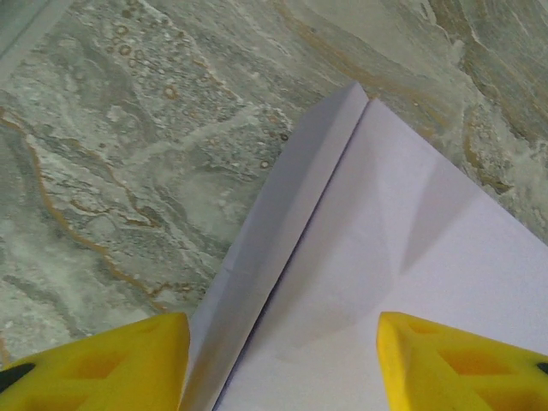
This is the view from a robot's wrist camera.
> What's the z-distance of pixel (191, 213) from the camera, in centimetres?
Somewhere near 13.0 centimetres.
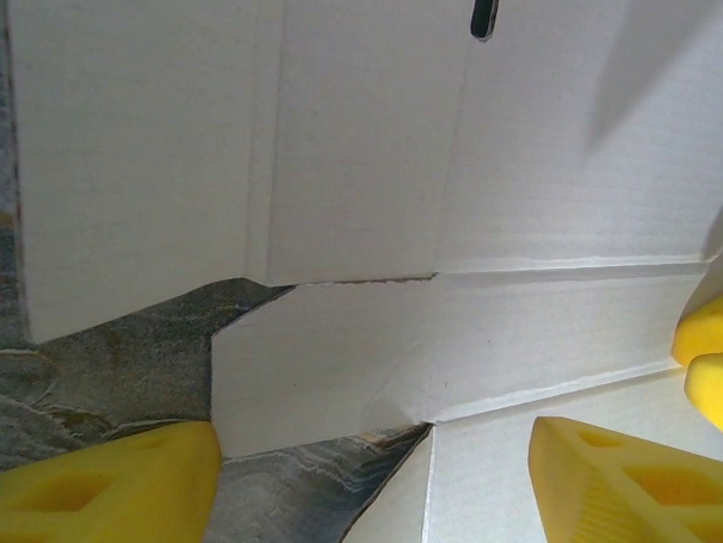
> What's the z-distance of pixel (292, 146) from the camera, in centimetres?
Somewhere near 8.9 centimetres.
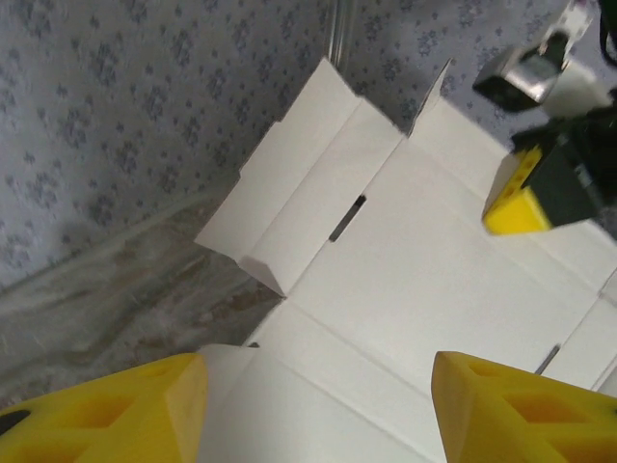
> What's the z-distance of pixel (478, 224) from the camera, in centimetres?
Somewhere near 27.2 centimetres.
